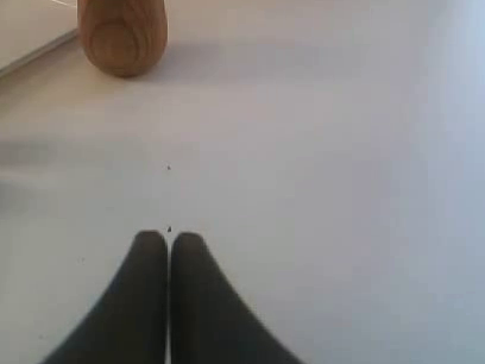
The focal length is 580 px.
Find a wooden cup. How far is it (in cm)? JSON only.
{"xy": [120, 2], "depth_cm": 43.4}
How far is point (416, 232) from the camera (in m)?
0.32
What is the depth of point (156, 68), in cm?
49.3
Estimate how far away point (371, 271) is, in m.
0.30
